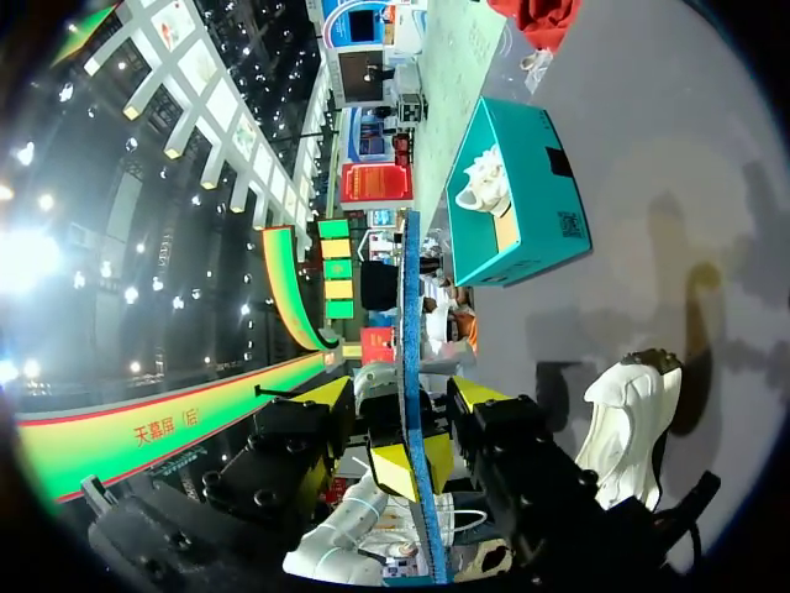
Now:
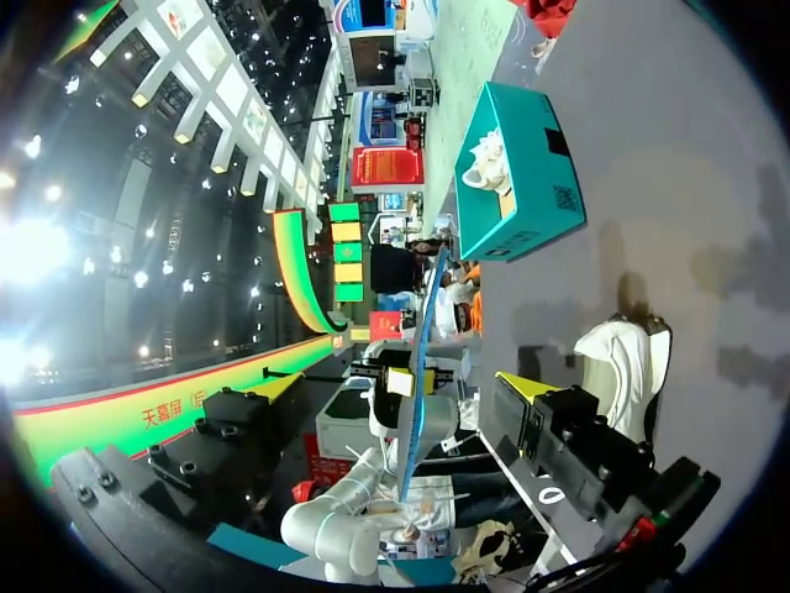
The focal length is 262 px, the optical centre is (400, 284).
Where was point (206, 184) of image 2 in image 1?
[196, 200]
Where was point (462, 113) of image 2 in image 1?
[450, 128]
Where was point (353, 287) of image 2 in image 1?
[344, 303]
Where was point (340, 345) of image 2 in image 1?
[331, 362]
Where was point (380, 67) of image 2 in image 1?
[369, 82]
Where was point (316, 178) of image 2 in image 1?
[305, 195]
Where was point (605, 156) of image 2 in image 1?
[613, 178]
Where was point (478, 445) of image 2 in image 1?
hidden
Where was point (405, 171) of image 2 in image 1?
[394, 187]
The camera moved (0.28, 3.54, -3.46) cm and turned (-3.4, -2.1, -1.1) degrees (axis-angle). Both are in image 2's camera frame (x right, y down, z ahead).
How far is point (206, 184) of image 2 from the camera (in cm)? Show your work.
In image 1: (196, 200)
Lens distortion: too large to triangulate
Depth ≈ 476.8 cm
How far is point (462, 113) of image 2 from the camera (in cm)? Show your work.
In image 1: (450, 128)
Lens distortion: too large to triangulate
Depth ≈ 342.4 cm
